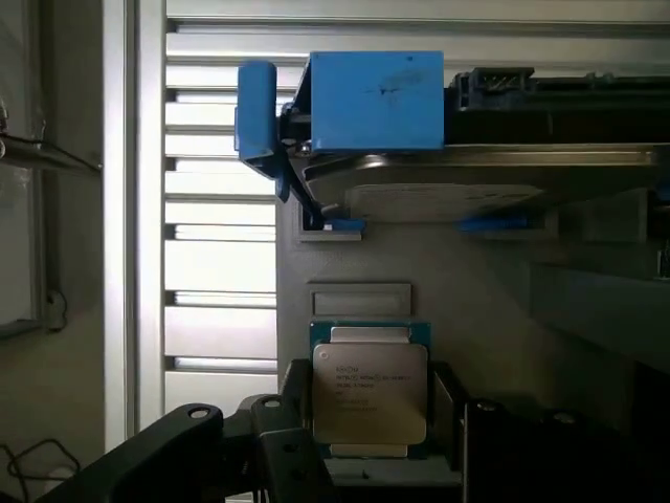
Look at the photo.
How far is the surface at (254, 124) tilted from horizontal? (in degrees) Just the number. 13
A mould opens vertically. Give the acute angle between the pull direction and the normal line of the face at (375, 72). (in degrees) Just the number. 7
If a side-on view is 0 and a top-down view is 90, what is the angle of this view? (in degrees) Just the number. 86
